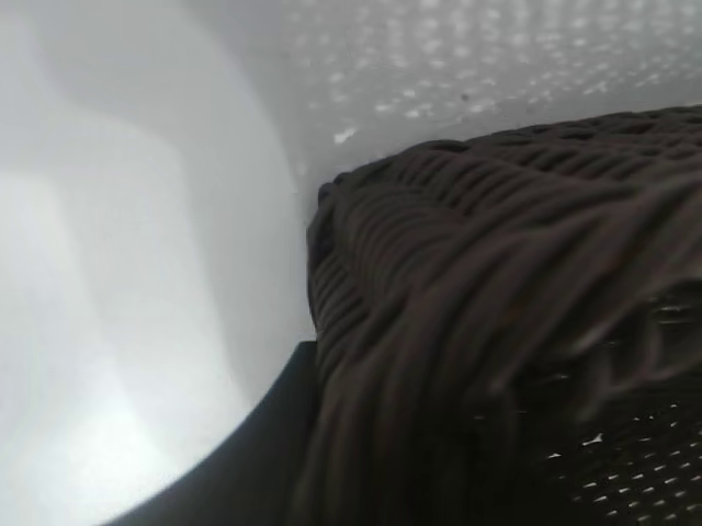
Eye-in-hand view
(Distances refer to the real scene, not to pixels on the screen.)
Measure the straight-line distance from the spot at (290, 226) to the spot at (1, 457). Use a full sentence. The segment joining the spot at (290, 226) and the spot at (1, 457) has a length of 10.8cm.
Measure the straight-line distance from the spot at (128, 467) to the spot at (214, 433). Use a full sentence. The segment joining the spot at (128, 467) and the spot at (214, 433) has a length of 2.8cm.
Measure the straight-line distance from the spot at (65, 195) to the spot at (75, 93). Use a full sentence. The segment joining the spot at (65, 195) and the spot at (75, 93) has a length of 2.6cm.
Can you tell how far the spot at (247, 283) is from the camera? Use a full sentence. In camera coordinates, the spot at (247, 283) has a depth of 16.6cm.
